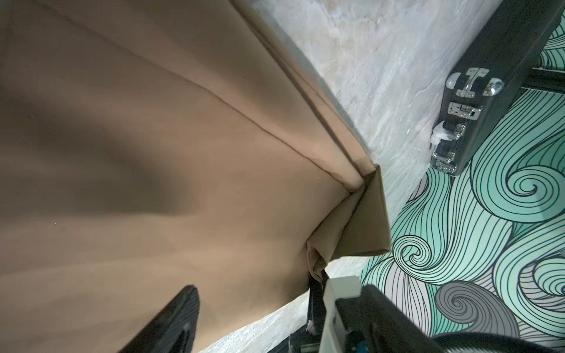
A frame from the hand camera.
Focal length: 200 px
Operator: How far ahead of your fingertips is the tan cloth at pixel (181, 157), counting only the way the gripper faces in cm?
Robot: 3.3 centimetres.
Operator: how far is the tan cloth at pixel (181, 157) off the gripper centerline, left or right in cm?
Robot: Left: 5.1 centimetres.
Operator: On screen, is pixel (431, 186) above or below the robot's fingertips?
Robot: Above.
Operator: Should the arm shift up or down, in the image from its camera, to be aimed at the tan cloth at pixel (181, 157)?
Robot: Up.
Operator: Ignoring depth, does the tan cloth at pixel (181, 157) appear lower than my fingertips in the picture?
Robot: No.
